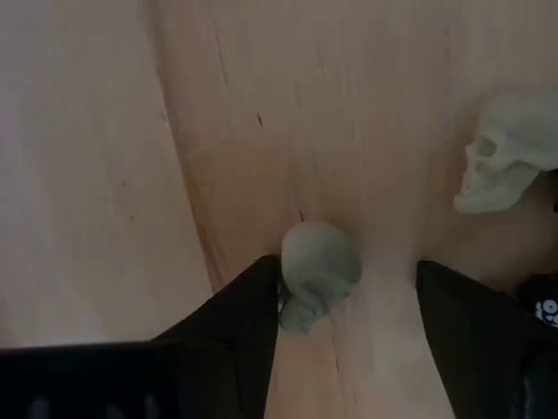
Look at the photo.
The pale skull is approximately 20 mm in width.
The camera sees the pale skull at a depth of 95 mm.
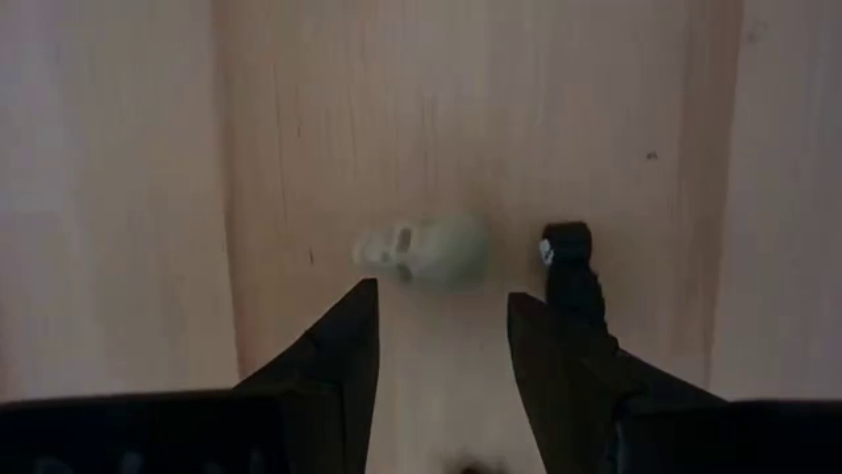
The pale skull trinket at (421, 250) is approximately 18 mm in width.
The camera sees the black trinket at (572, 269) at a depth of 114 mm.
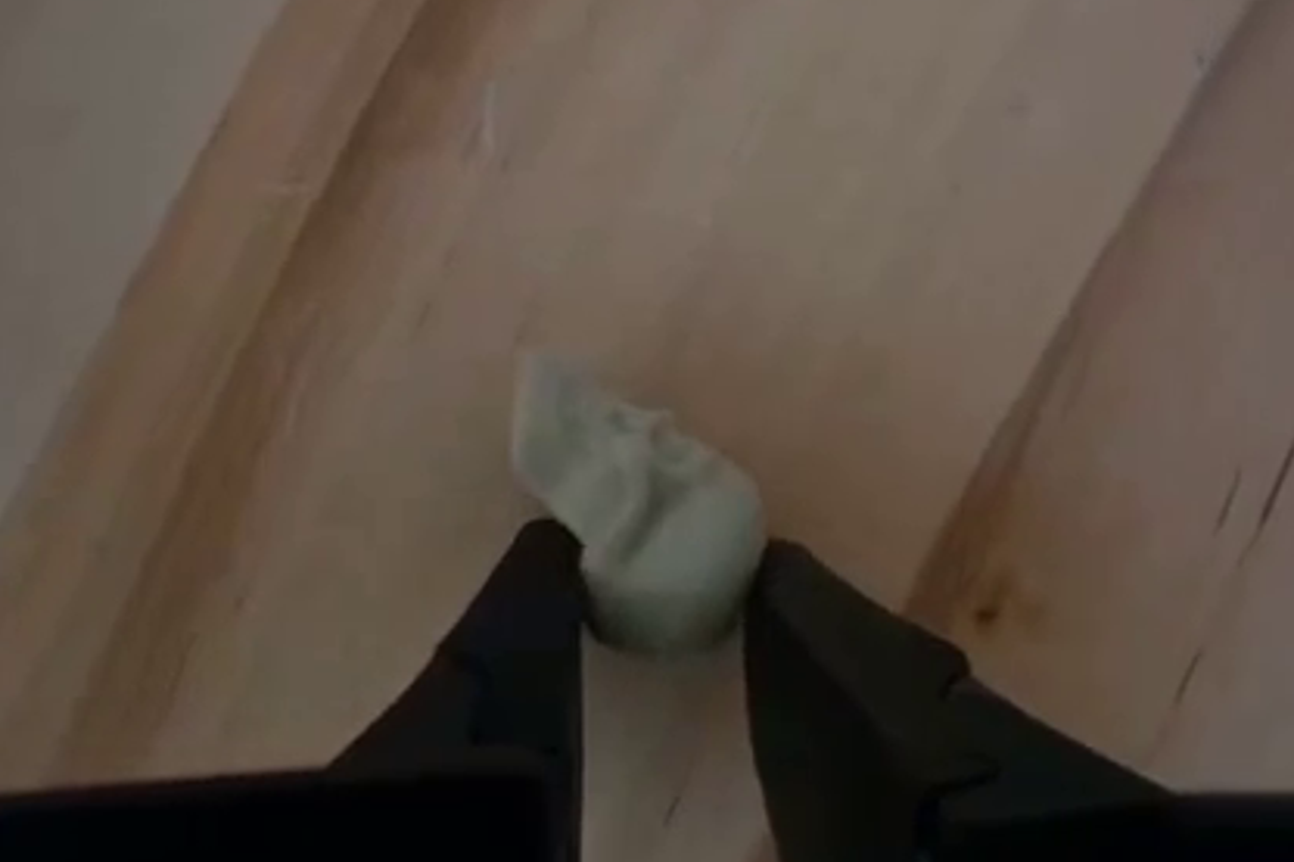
The pale whitish skull trinket is approximately 17 mm in width.
The camera sees the pale whitish skull trinket at a depth of 97 mm.
